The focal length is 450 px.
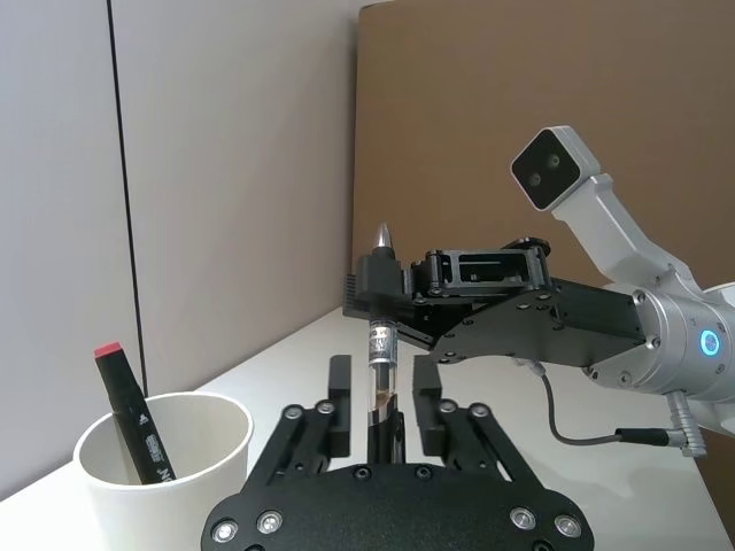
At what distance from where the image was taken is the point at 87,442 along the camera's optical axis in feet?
0.766

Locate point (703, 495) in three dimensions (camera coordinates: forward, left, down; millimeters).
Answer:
(389, -293, 189)

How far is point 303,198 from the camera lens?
0.697 meters

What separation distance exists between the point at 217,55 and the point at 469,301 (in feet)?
1.463

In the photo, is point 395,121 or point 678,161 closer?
point 678,161

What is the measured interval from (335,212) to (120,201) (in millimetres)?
434

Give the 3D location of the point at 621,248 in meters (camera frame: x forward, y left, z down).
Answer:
(0.271, -0.154, -0.018)

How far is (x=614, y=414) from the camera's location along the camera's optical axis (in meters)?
0.513

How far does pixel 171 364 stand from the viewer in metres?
0.493

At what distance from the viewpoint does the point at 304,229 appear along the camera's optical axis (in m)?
0.713

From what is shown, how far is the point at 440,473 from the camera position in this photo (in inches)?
4.79

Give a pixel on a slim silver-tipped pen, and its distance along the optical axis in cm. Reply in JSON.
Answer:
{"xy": [379, 357], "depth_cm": 18.3}

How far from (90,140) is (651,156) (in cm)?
65.9

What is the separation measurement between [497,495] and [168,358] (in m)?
0.451

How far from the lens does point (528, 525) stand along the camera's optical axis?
10.5 cm

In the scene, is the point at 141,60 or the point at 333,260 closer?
the point at 141,60

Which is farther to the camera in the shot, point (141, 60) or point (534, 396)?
point (534, 396)

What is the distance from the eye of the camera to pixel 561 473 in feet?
1.337
